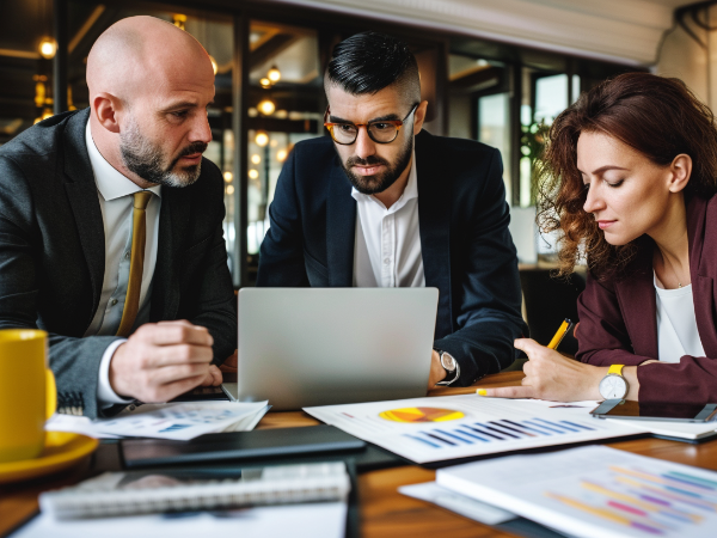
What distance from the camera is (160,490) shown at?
1.92 feet

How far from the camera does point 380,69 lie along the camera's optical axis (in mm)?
1766

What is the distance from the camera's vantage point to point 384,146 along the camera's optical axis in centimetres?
182

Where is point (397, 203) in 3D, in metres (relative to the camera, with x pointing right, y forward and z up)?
(0.12, 1.97, 0.19)

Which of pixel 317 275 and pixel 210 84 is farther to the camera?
pixel 317 275

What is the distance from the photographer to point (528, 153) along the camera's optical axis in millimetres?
5578

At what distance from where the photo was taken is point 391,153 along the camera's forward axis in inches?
72.1

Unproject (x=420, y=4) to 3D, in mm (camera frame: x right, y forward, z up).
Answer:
(450, 4848, 1932)

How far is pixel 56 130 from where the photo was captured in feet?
5.22

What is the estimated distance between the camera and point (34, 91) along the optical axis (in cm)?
402

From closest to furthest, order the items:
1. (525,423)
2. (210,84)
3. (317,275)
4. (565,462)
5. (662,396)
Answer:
(565,462)
(525,423)
(662,396)
(210,84)
(317,275)

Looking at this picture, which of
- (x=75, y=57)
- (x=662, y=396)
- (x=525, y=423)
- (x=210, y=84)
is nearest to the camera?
(x=525, y=423)

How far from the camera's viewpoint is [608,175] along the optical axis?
59.1 inches

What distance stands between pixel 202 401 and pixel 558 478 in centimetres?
62

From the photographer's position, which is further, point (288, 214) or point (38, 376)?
point (288, 214)

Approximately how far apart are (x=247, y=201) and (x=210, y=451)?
3930 mm

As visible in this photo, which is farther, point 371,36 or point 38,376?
point 371,36

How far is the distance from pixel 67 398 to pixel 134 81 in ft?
2.75

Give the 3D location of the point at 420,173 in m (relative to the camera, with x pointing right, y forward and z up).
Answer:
(0.18, 1.94, 0.28)

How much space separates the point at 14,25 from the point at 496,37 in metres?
3.42

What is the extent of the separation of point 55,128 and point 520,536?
57.2 inches

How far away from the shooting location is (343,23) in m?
4.73

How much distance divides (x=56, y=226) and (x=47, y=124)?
361 mm
